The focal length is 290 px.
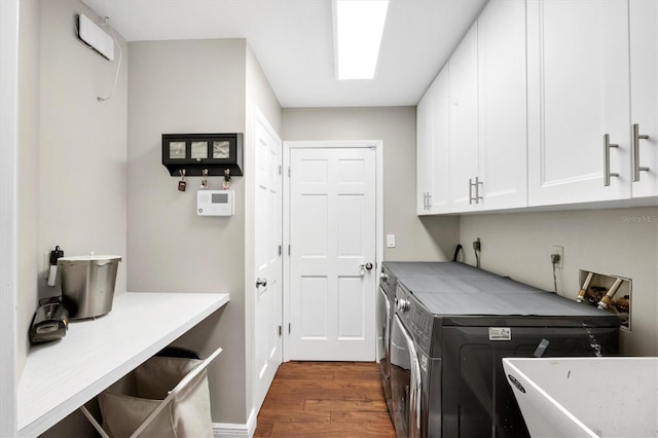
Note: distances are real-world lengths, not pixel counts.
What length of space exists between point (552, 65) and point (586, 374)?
1.01 meters

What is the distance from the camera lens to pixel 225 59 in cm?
171

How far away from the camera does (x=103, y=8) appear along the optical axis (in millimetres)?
1471

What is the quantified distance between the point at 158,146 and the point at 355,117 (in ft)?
5.58

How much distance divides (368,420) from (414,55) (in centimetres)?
242

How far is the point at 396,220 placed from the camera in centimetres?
272

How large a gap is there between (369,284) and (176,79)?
2178 mm

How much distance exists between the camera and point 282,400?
213 centimetres

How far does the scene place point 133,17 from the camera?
154 cm

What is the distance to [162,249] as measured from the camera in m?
1.73

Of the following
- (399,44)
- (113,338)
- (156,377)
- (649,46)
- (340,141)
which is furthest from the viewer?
(340,141)

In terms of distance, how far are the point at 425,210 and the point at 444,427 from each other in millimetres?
1656

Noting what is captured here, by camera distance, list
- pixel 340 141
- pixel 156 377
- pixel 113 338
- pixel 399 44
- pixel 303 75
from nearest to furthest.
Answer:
pixel 113 338 < pixel 156 377 < pixel 399 44 < pixel 303 75 < pixel 340 141

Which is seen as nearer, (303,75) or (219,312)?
(219,312)

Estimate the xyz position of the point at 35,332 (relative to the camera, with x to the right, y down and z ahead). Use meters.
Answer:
(-1.02, 0.40, 1.01)

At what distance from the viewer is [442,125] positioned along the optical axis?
2.05 meters

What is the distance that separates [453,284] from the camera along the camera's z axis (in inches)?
64.7

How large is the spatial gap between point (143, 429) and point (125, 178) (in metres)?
1.32

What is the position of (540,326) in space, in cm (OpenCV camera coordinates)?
(76, 39, 104)

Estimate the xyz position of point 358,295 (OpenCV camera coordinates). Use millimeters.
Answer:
(276, 721, 2723)

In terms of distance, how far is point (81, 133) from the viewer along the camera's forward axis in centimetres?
141

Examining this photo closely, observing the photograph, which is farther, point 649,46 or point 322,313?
point 322,313

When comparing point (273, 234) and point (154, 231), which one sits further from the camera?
point (273, 234)
